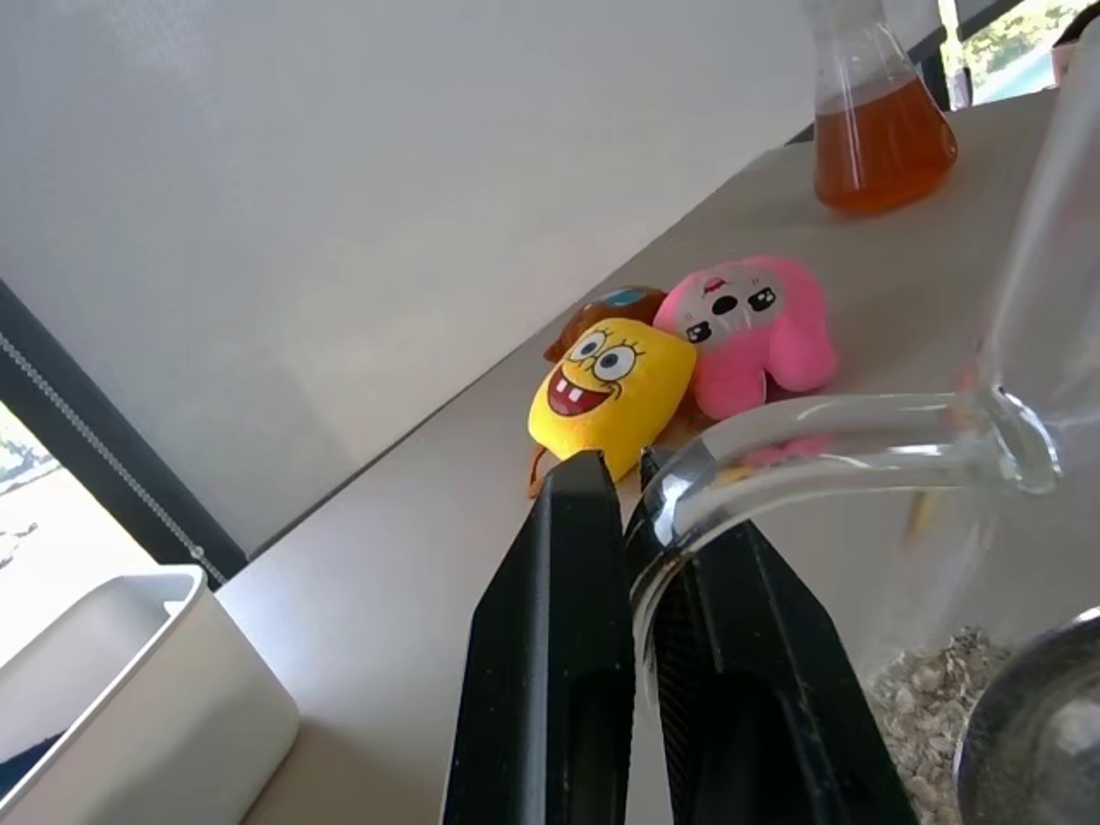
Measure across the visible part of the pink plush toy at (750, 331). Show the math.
True size ≈ 6.7 cm
Edges: (698, 349), (825, 307)
Size in the image = √((825 - 698)² + (349 - 307)²) = 134 px
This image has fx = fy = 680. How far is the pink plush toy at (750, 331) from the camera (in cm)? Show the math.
Depth = focal length × true size / size in the image = 680 × 6.7 / 134 = 34.0 cm
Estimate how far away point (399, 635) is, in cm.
33.6
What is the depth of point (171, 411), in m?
0.574
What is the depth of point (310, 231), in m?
0.620
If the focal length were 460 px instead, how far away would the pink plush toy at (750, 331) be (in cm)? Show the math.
Depth = focal length × true size / size in the image = 460 × 6.7 / 134 = 23.0 cm
